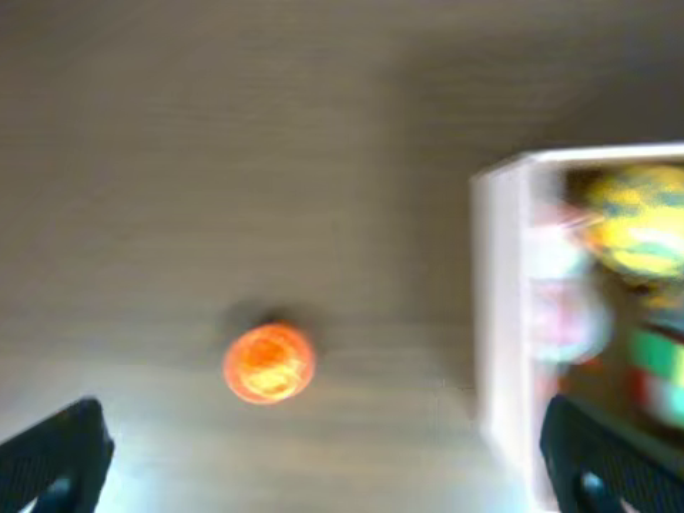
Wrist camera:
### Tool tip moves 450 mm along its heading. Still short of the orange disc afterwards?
Nope

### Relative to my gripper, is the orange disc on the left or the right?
Left

